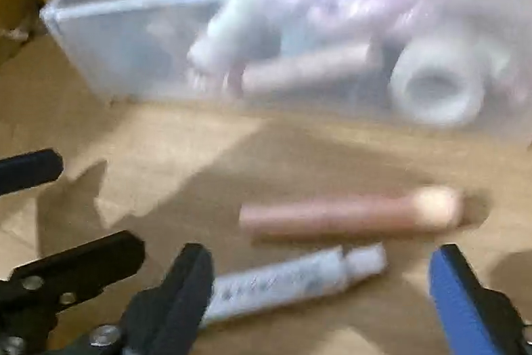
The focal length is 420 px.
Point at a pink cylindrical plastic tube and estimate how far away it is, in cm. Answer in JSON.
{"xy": [350, 215], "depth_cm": 15.6}
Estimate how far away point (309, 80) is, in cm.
18.2
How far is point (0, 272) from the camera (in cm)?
18.5
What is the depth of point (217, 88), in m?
0.209
